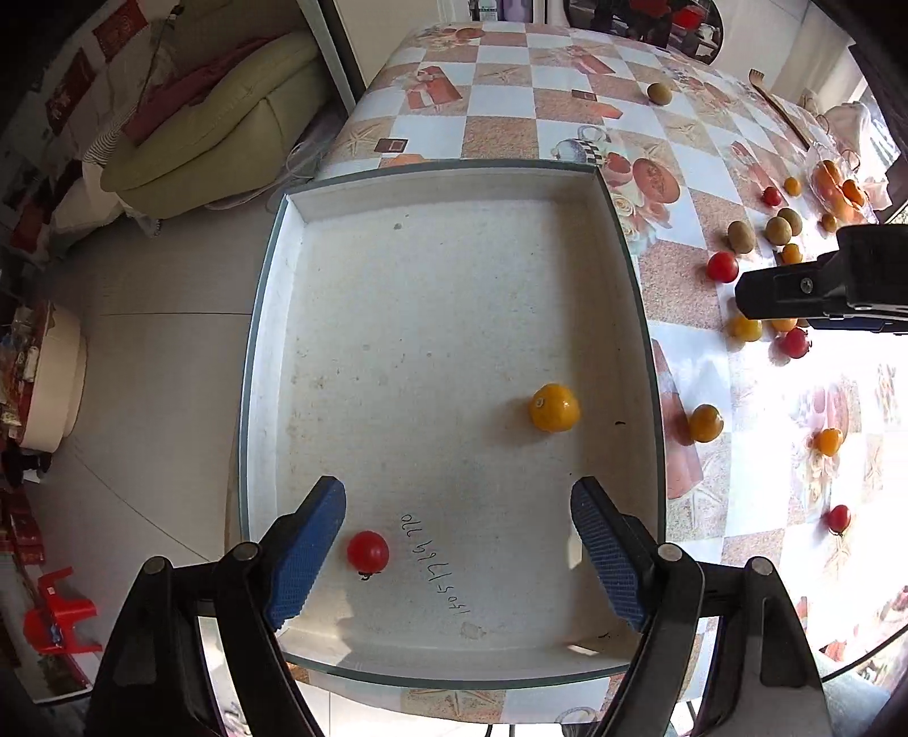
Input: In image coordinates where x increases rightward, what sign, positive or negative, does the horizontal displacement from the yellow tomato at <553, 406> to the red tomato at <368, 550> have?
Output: Negative.
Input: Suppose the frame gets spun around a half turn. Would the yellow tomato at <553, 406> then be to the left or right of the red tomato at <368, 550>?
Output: Left.
